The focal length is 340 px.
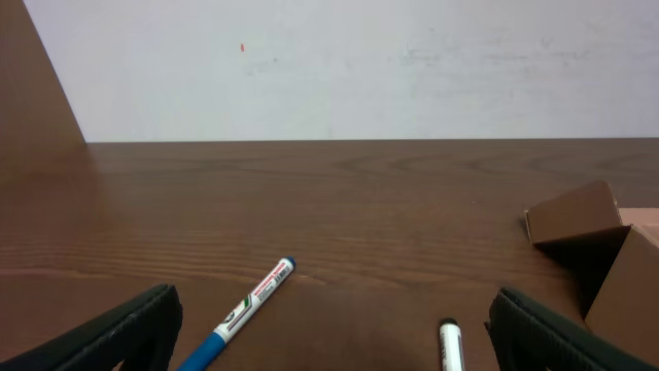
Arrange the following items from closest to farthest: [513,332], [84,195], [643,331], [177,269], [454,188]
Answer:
1. [513,332]
2. [643,331]
3. [177,269]
4. [454,188]
5. [84,195]

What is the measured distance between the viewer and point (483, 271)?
330 mm

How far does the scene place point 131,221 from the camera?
0.433m

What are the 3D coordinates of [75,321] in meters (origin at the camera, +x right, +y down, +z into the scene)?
(-0.232, 0.122, 0.299)

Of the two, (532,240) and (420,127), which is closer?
(532,240)

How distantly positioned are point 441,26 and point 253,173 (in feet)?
1.212

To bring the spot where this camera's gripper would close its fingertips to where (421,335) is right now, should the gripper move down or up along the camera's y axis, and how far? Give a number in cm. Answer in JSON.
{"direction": "down", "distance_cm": 8.9}

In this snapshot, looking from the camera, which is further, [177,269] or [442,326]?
[177,269]

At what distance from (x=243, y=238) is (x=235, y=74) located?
0.324 meters

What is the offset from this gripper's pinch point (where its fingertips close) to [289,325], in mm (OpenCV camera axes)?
(-36, 86, 192)

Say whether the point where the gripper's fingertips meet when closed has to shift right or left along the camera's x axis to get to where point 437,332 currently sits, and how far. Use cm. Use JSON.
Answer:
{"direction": "right", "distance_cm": 8.7}

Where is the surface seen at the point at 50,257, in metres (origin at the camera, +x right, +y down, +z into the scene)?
(-0.321, 0.081, 0.377)

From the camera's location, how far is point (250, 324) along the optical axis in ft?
0.951

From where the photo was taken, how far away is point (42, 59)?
0.588 meters

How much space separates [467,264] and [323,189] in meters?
0.219

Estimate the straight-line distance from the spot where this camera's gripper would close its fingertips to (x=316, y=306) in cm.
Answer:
22.2

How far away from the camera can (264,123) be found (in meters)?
0.623

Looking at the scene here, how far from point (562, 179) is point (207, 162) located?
0.551m

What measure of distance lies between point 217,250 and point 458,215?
28.9 cm

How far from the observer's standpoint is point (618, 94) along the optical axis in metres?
0.539

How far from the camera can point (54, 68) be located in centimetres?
60.6

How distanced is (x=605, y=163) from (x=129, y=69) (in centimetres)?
80.7

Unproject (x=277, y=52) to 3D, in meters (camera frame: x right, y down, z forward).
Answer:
(-0.092, -0.223, 0.555)

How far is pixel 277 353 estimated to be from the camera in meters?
0.264

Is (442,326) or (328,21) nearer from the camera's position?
(442,326)

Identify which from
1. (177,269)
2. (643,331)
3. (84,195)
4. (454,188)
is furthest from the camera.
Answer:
(84,195)

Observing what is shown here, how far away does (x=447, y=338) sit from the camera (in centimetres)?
25.1
